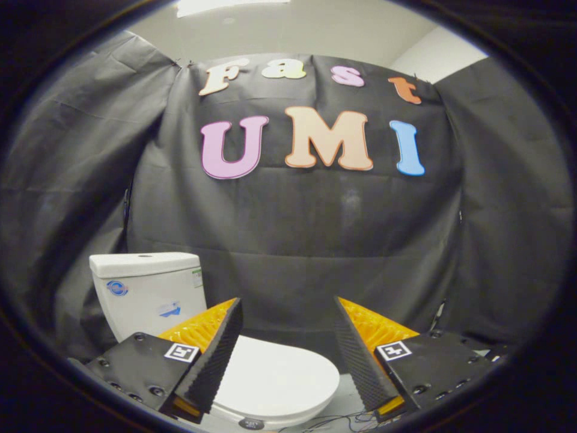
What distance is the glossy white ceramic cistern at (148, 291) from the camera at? The depth is 36.1 cm.
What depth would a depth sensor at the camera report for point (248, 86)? The camera is 73.4 cm from point (248, 86).
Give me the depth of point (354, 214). Around 70.5 cm.
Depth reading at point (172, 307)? Maybe 42.5 cm.
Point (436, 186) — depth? 71.2 cm or so.
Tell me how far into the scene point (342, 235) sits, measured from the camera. Around 70.5 cm.
